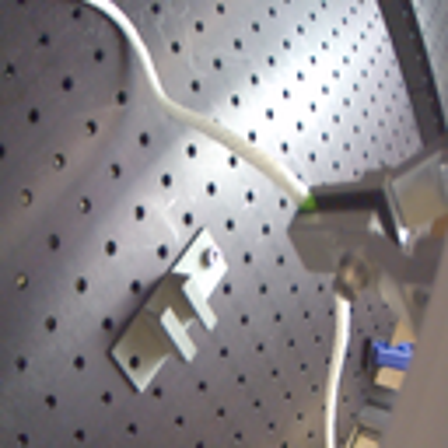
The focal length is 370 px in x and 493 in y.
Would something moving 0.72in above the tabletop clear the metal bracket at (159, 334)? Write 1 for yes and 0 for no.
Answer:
0
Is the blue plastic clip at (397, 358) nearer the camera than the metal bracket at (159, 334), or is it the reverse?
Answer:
metal bracket
